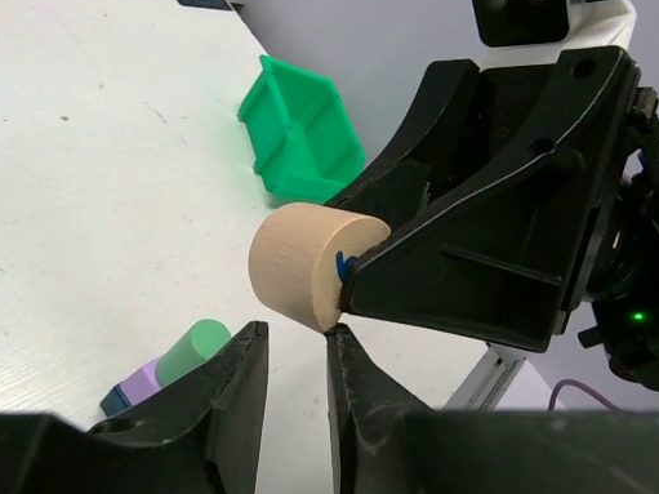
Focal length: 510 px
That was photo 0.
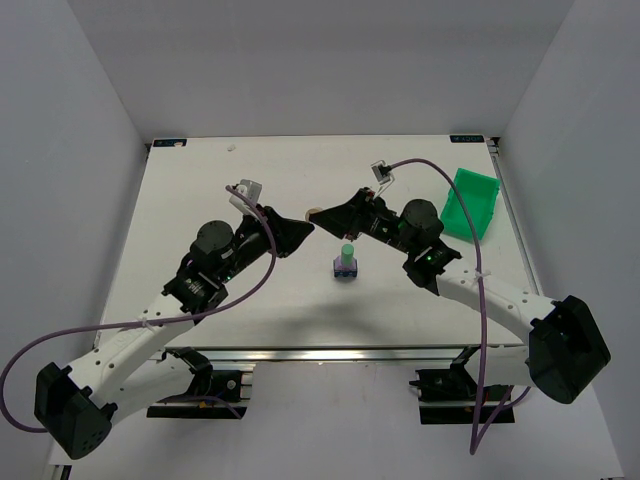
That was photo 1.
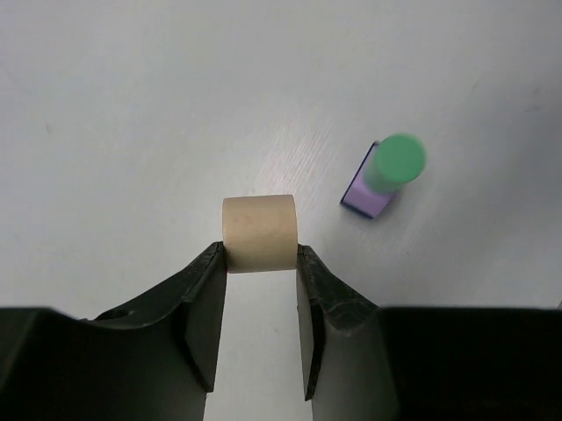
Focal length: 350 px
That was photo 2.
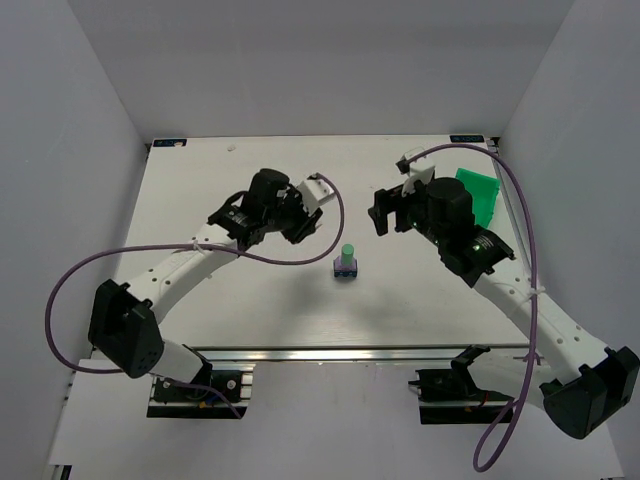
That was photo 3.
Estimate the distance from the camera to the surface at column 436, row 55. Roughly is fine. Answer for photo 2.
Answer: 33 cm
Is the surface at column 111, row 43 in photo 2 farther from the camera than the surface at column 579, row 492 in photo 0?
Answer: yes
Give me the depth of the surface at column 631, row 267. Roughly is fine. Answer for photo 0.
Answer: 24 cm
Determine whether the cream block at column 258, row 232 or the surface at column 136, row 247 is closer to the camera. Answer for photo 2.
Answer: the cream block at column 258, row 232
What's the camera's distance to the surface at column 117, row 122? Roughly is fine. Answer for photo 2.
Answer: 36 cm
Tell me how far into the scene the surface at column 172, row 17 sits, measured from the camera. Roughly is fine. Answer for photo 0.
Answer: 71 cm
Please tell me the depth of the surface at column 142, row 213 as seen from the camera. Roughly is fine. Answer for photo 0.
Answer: 50 cm
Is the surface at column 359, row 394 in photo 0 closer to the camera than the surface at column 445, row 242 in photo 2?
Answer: yes
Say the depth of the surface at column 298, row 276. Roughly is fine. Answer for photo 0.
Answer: 13 cm
